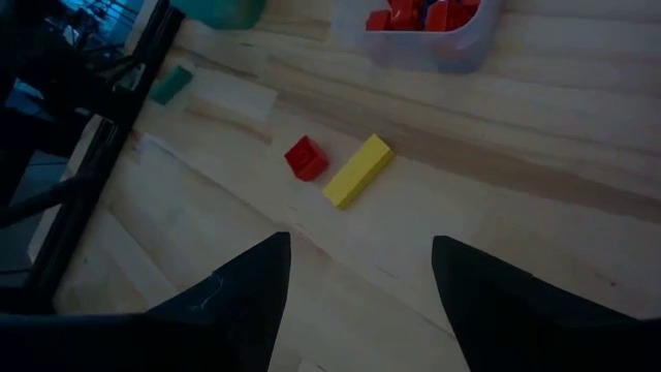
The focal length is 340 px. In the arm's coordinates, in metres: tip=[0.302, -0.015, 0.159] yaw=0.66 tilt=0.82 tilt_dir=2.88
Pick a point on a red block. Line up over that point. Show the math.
Red block: at (306, 156)
Where the gripper would land: (476, 264)
Gap right in the image ≈ -0.144 m
Gap up in the image ≈ 0.107 m
Image right, in the arm's axes = (cos(yaw), sin(yaw)) = (cos(0.66), sin(0.66)) = (0.790, 0.613)
Image up, in the arm's axes = (-sin(yaw), cos(yaw)) = (-0.613, 0.790)
Move = gap right * image right + gap up * image up = -0.144 * (0.790, 0.613) + 0.107 * (-0.613, 0.790) = (-0.179, -0.004) m
Goal = tip + move = (0.302, -0.015) + (-0.179, -0.004) = (0.123, -0.019) m
Distance to move = sqrt((-0.179)^2 + (-0.004)^2) = 0.179 m
Lined up to begin with (within 0.02 m)? 0.179 >= 0.02, so no
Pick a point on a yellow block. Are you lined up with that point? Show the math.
Yellow block: at (375, 154)
Where the gripper would land: (476, 264)
Gap right in the image ≈ -0.073 m
Gap up in the image ≈ 0.097 m
Image right, in the arm's axes = (cos(yaw), sin(yaw)) = (cos(0.66), sin(0.66)) = (0.790, 0.613)
Image up, in the arm's axes = (-sin(yaw), cos(yaw)) = (-0.613, 0.790)
Move = gap right * image right + gap up * image up = -0.073 * (0.790, 0.613) + 0.097 * (-0.613, 0.790) = (-0.117, 0.032) m
Goal = tip + move = (0.302, -0.015) + (-0.117, 0.032) = (0.185, 0.017) m
Distance to move = sqrt((-0.117)^2 + 0.032^2) = 0.121 m
Lined up (within 0.02 m)? 0.121 >= 0.02, so no
